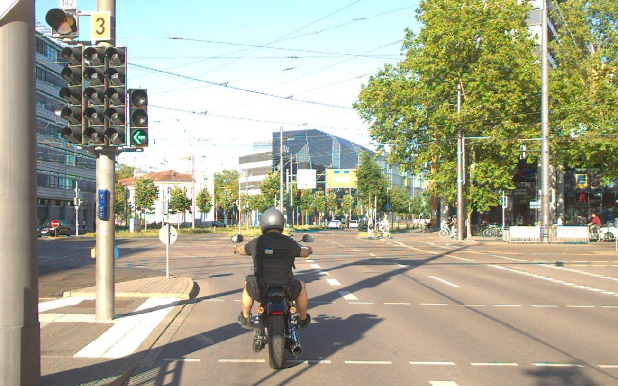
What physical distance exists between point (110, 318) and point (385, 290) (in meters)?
7.25

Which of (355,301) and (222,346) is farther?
(355,301)

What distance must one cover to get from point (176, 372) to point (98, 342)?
1.96 m

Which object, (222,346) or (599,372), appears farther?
(222,346)

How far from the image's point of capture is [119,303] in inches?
507

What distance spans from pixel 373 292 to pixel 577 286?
5291mm

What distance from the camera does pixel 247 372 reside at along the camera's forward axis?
24.0 ft

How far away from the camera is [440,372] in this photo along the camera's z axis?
7.83 m

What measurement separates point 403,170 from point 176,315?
181ft

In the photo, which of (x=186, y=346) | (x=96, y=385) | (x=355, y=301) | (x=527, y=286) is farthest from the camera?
(x=527, y=286)

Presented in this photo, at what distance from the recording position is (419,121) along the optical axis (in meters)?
59.4

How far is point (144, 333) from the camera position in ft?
32.1

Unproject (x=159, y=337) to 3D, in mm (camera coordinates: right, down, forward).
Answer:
(-1874, 1728, 9506)

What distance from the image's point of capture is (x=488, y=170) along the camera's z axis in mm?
62958

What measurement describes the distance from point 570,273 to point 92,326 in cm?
1548

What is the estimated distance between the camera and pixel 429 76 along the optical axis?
59.7 metres

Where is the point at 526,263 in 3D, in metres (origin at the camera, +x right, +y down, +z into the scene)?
(7.28, 2.26, 25.94)

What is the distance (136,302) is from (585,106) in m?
51.7

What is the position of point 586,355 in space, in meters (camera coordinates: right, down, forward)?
(3.22, 1.80, 8.98)

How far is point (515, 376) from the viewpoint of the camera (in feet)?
25.2

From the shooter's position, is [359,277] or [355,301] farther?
[359,277]

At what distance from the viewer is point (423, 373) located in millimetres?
7647

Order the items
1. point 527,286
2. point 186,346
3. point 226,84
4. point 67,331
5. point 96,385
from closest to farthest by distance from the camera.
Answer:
point 96,385 → point 186,346 → point 67,331 → point 527,286 → point 226,84
